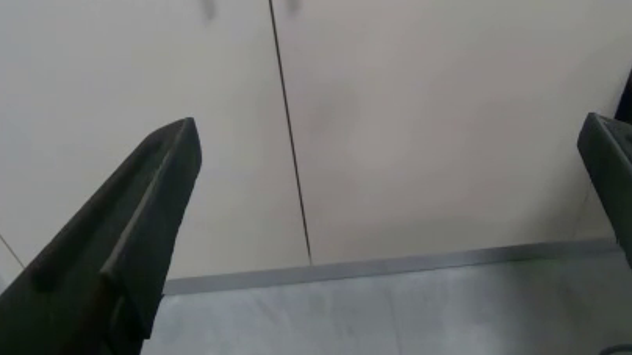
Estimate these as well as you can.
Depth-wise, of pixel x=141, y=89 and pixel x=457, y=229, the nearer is pixel x=141, y=89.
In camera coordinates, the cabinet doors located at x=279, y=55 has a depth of fifty-three centimetres.
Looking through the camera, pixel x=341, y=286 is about eighty-seven centimetres away.
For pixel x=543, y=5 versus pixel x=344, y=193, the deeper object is pixel x=344, y=193.
